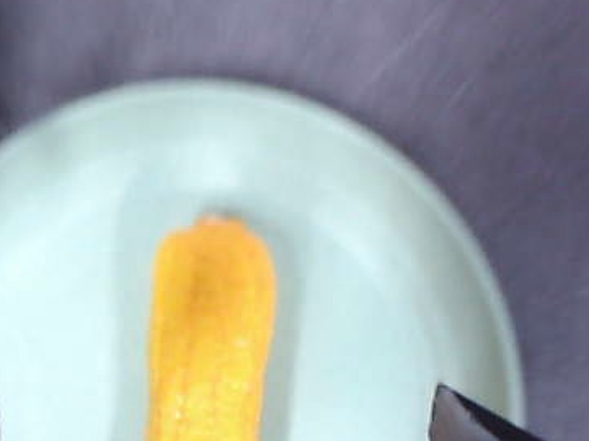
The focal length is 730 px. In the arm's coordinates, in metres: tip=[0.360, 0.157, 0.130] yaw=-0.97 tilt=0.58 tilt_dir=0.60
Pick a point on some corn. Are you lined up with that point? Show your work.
Corn: pixel (206, 428)
Going straight down, the gripper lands at: (210, 410)
Offset right in the image ≈ -0.001 m
Offset up in the image ≈ -0.005 m
Image right, in the arm's axes = (cos(yaw), sin(yaw)) = (cos(-0.97), sin(-0.97)) = (0.565, -0.825)
Image up, in the arm's axes = (-sin(yaw), cos(yaw)) = (0.825, 0.565)
Move = offset right × image right + offset up × image up = -0.001 × (0.565, -0.825) + (-0.005) × (0.825, 0.565) = (-0.005, -0.002) m
New position = tip + move = (0.360, 0.157) + (-0.005, -0.002) = (0.355, 0.155) m
Distance to move = √((-0.005)² + (-0.002)²) = 0.005 m
Lined up (within 0.02 m)? 0.005 < 0.02, so yes
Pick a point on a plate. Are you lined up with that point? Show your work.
Plate: pixel (398, 298)
Going straight down, the gripper lands at: (210, 410)
Offset right in the image ≈ 0.063 m
Offset up in the image ≈ 0.038 m
Image right, in the arm's axes = (cos(yaw), sin(yaw)) = (cos(-0.97), sin(-0.97)) = (0.565, -0.825)
Image up, in the arm's axes = (-sin(yaw), cos(yaw)) = (0.825, 0.565)
Move = offset right × image right + offset up × image up = 0.063 × (0.565, -0.825) + 0.038 × (0.825, 0.565) = (0.067, -0.031) m
New position = tip + move = (0.360, 0.157) + (0.067, -0.031) = (0.427, 0.126) m
Distance to move = √(0.067² + (-0.031)²) = 0.074 m
Lined up (within 0.02 m)? 0.074 ≥ 0.02, so no
